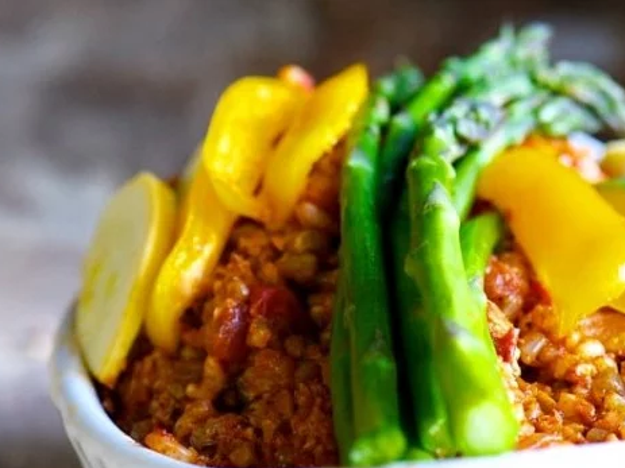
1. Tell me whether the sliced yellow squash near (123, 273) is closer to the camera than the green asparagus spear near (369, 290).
No.
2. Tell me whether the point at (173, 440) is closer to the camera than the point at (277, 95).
Yes.
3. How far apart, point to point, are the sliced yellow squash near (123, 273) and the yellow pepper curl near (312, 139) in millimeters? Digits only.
55
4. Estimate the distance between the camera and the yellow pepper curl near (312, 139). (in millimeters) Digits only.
413
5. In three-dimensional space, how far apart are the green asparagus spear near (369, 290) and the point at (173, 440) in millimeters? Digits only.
52
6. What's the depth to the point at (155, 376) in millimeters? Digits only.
404
